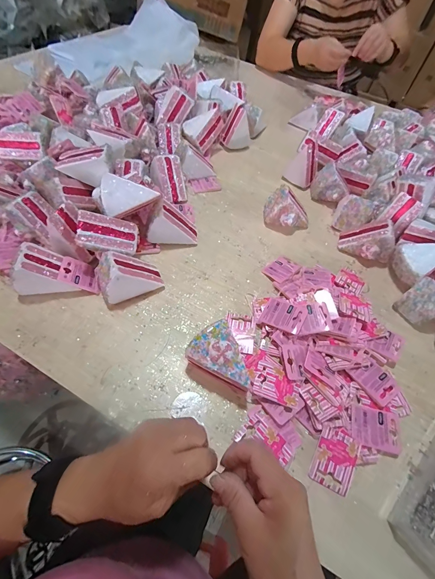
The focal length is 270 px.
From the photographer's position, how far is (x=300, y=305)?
1.352 feet

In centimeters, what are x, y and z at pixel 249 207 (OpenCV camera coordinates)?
(6.8, -17.5, 58.4)

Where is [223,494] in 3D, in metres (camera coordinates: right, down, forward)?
(0.005, 0.170, 0.226)

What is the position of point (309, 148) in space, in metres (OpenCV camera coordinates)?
(0.195, -0.299, 0.581)

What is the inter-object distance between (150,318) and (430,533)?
419 mm

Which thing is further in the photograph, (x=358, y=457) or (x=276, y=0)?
(x=276, y=0)

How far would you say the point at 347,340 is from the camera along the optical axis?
383 mm

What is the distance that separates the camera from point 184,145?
575 millimetres

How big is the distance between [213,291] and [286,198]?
22.7 cm

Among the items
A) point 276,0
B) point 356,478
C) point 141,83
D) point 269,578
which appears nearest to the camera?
point 269,578

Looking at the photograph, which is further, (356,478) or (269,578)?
(356,478)

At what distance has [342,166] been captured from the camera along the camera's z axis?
61.7 centimetres

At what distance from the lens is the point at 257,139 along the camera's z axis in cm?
74.0

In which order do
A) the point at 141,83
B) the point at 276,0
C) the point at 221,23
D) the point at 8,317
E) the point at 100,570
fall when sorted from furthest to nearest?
the point at 221,23 > the point at 276,0 > the point at 141,83 > the point at 8,317 > the point at 100,570

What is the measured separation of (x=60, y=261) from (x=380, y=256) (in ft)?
1.781

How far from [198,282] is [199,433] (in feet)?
0.839

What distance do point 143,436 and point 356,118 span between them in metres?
0.918

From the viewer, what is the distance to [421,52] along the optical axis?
74.62 inches

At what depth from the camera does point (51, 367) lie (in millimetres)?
359

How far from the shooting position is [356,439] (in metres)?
0.336

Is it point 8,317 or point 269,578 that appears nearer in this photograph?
point 269,578

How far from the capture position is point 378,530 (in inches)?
11.85

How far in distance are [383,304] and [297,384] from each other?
9.16 inches
